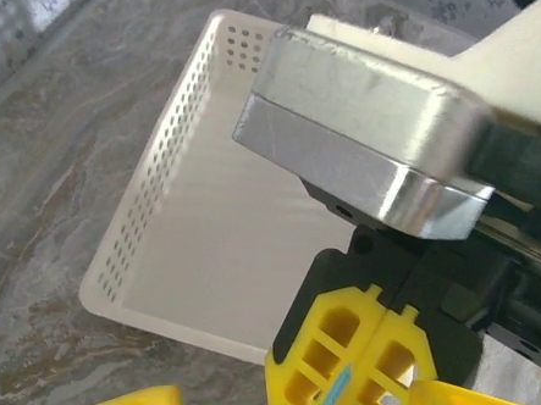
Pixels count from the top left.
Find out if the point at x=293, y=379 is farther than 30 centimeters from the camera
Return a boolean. False
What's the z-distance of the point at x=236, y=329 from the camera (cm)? 42.7 centimeters
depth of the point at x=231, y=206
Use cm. 49.0 centimeters
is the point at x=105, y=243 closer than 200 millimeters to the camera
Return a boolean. False
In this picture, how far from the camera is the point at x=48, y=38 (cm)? 58.9 centimeters
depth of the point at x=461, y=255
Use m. 0.123 meters
